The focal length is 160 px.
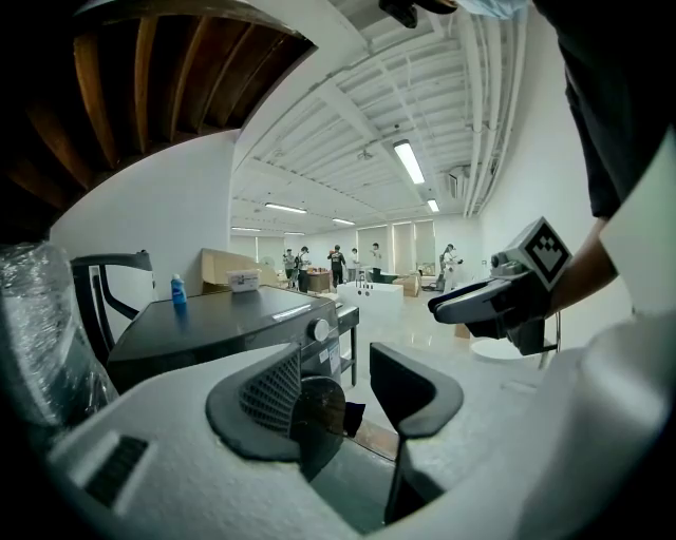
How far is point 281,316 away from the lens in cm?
38.4

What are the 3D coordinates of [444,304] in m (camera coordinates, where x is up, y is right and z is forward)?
(-0.047, 0.126, 0.168)

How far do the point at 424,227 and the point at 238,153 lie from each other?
5.05 meters

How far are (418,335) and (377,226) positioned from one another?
11.602 ft

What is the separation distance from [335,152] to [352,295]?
2931 mm

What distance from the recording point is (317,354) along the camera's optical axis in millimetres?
442

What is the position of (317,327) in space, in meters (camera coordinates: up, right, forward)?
(-0.175, -0.060, 0.429)

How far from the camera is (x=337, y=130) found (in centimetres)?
169.4

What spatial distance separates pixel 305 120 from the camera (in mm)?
1483

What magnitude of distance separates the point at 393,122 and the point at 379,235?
3.48 metres

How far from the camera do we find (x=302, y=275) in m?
4.92

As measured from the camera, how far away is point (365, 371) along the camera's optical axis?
1601 mm

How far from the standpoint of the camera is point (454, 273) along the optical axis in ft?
13.61

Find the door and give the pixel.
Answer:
(318, 406)

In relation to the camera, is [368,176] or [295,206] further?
[295,206]

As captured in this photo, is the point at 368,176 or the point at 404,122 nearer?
the point at 404,122

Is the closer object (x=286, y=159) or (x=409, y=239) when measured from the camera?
(x=286, y=159)

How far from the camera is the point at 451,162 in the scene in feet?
7.19
